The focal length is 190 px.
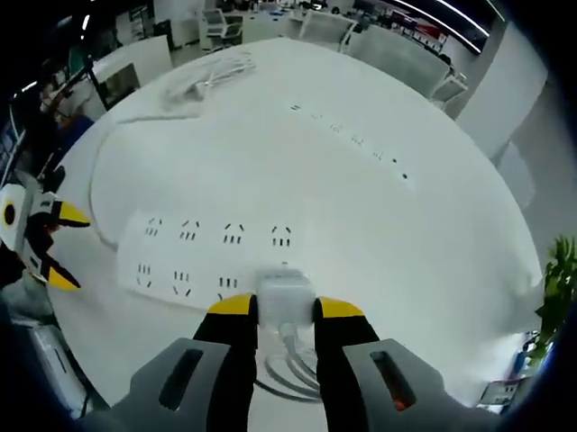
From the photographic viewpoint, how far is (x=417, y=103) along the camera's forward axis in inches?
17.35

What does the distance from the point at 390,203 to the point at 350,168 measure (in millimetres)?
76

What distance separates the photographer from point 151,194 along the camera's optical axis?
0.669ft

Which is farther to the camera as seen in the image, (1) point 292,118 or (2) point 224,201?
(1) point 292,118

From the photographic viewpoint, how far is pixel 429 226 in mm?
232

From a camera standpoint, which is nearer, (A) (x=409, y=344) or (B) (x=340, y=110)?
(A) (x=409, y=344)

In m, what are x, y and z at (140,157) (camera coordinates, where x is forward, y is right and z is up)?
(0.229, -0.236, 0.095)

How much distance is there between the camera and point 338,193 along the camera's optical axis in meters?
0.234

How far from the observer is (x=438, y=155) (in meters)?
0.322

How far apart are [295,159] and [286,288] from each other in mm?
187

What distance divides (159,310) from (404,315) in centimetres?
27.7

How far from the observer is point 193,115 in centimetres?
27.6

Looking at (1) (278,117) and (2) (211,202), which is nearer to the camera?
(2) (211,202)

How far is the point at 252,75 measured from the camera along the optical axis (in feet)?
1.186

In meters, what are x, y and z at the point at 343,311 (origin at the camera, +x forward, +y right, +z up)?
(0.085, 0.029, -0.048)

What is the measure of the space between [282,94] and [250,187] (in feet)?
0.765

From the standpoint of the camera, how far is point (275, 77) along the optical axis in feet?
1.186

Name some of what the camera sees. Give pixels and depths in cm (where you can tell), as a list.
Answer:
- power strip [211,251]
- white charger [286,290]: 10.5 cm
